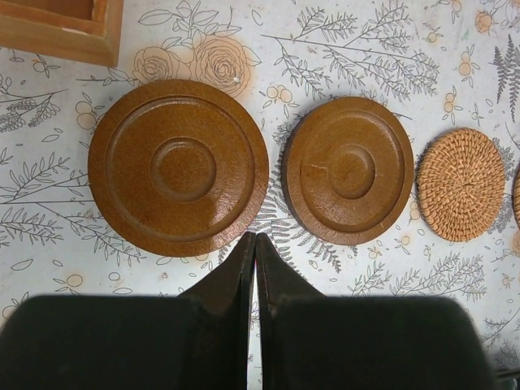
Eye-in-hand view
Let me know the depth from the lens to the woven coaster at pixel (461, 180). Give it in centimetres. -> The camera sees the woven coaster at pixel (461, 180) at a depth of 27 cm.
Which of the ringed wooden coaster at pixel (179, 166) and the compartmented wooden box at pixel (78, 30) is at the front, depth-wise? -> Of the ringed wooden coaster at pixel (179, 166) and the compartmented wooden box at pixel (78, 30), the lower depth value goes to the compartmented wooden box.
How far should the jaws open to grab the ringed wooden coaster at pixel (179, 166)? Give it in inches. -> Edge to edge, the ringed wooden coaster at pixel (179, 166) spans 4 in.
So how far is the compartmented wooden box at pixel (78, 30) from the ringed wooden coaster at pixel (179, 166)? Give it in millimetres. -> A straight line from the compartmented wooden box at pixel (78, 30) to the ringed wooden coaster at pixel (179, 166) would be 85 mm long.
